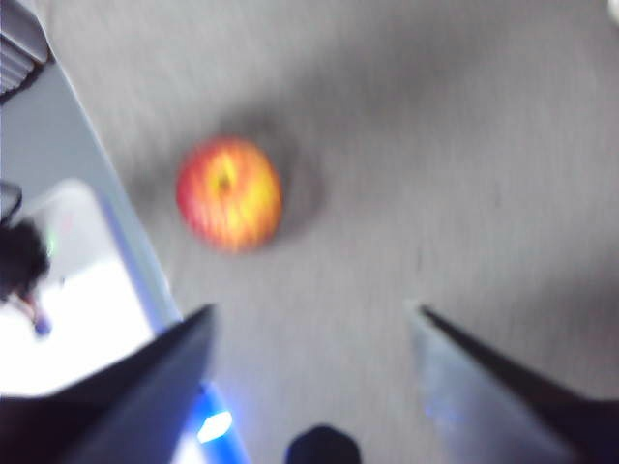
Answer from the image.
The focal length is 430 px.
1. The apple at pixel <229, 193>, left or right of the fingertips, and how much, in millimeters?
left by 60 mm
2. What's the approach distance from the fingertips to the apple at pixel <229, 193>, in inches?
6.9 in
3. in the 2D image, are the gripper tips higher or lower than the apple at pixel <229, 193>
lower
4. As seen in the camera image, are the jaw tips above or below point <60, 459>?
above
